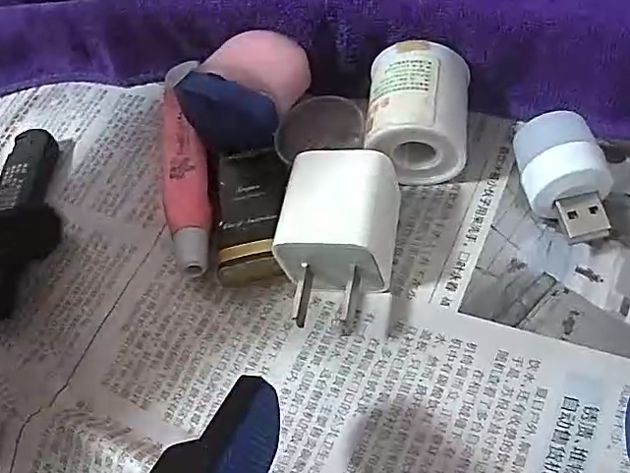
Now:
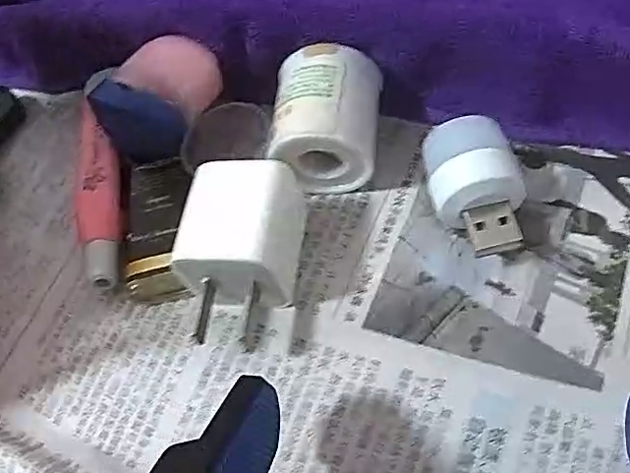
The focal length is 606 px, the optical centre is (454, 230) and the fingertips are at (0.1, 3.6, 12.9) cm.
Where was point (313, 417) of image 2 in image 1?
[412, 398]
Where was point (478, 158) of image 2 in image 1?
[568, 151]
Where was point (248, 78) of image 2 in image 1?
[336, 73]
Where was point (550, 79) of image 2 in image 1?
[627, 77]
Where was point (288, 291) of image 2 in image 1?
[387, 276]
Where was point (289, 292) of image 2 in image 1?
[387, 277]
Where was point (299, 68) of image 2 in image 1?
[394, 62]
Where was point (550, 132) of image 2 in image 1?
[628, 128]
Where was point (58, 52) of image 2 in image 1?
[132, 46]
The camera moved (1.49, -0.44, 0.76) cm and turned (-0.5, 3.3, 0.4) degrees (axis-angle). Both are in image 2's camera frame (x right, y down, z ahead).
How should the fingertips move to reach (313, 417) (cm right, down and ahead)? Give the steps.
Match in image 1: (412, 398)
Lens distortion: too large to triangulate
Estimated depth ≈ 13.4 cm
Right of the camera ≈ -3.3 cm
Down from the camera ≈ 4.4 cm
From the fingertips = (right, down, depth) - fingertips = (-3.3, 4.4, 13.4) - (0.1, 3.6, 12.9) = (-3.4, 0.8, 0.5) cm
Between the fingers? maybe
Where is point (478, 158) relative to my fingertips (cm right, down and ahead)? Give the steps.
Match in image 1: (568, 151)
Lens distortion: small
With the camera's turn undone = (568, 151) rotated by (0.5, -3.3, -0.4) degrees = (532, 146)
Disparity in x = 532 - 478 = 54 px
Pixels from centre = 532 - 454 = 78 px
Depth = (focal length * move right - pixels from centre * move ahead) / disparity = (606 * 1.49 - 78 * 0.76) / 54 = (902.94 - 59.28) / 54 = 843.66 / 54 = 15.6 cm
Right of the camera = (x - centre x) * depth / focal length = (478 - 454) * 15.6 / 606 = 0.6 cm
Down from the camera = (y - centre y) * depth / focal length = (158 - 230) * 15.6 / 606 = -1.9 cm
From the fingertips = (right, down, depth) - fingertips = (0.6, -1.9, 15.6) - (0.1, 3.6, 12.9) = (0.5, -5.5, 2.7) cm
Between the fingers? no
